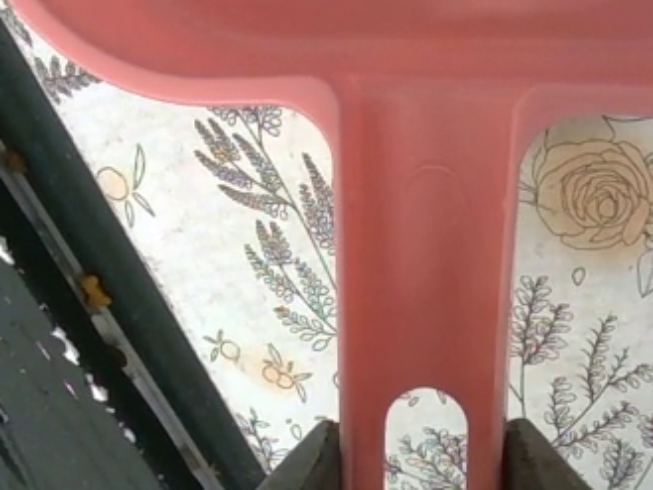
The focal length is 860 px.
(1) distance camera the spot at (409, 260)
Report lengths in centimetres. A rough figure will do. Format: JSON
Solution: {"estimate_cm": 13}
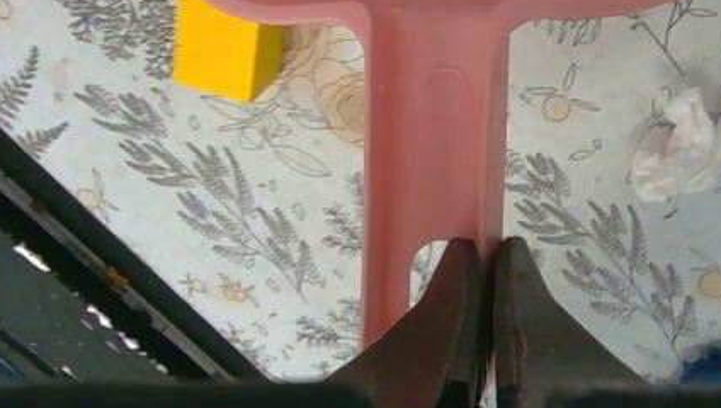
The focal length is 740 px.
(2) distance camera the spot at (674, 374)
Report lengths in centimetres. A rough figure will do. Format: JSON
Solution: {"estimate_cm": 27}
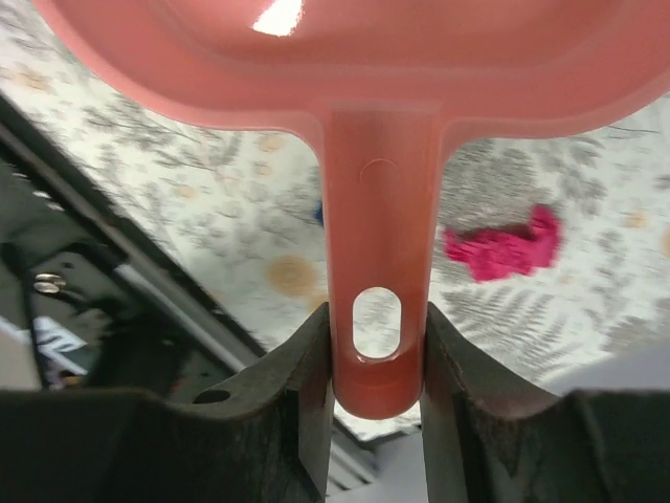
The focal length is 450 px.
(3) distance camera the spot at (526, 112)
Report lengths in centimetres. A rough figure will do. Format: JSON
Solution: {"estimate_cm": 9}
